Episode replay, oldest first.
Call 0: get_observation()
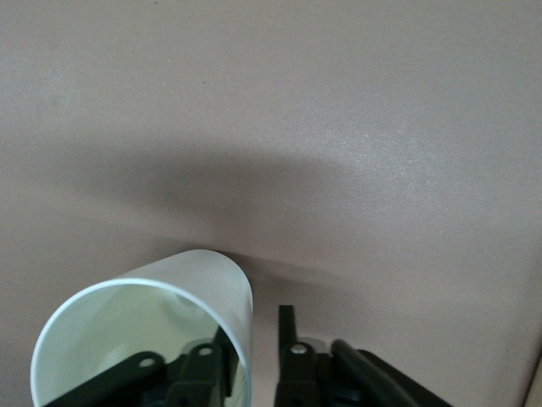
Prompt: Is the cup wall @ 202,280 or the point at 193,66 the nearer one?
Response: The cup wall @ 202,280.

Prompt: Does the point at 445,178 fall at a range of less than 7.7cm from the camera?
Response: Nope.

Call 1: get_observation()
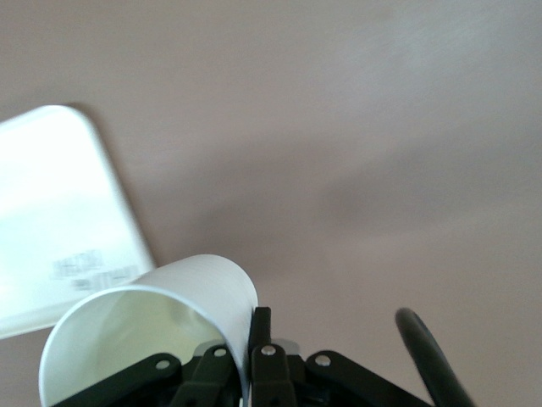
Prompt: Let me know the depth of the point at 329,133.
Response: 29.2cm.

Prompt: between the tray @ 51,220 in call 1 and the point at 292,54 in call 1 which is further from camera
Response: The tray @ 51,220 in call 1.

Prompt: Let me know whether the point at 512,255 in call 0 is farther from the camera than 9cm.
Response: Yep.

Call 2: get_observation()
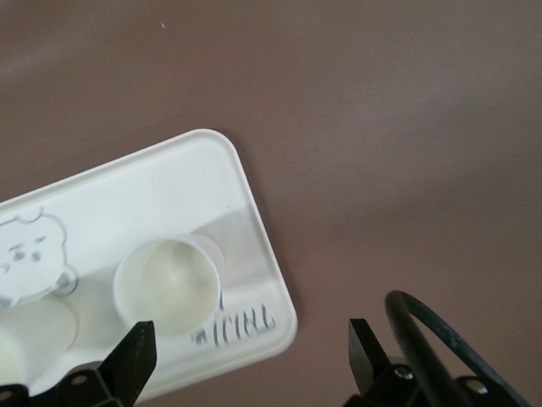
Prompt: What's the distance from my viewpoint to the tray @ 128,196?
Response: 30.4cm.

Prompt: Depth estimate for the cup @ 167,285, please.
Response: 30.7cm.

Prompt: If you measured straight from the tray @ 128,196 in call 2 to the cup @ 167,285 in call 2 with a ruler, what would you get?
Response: 9.1cm.

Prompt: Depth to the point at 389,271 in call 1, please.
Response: 31.9cm.

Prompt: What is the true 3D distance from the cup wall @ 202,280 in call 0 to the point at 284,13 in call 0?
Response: 14.0cm.

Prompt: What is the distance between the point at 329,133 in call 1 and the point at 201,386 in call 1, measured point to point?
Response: 24.2cm.

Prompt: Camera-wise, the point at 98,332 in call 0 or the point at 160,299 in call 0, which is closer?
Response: The point at 98,332 in call 0.

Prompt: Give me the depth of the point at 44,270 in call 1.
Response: 36.5cm.

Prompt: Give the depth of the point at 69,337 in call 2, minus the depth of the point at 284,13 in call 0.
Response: 12.9cm.

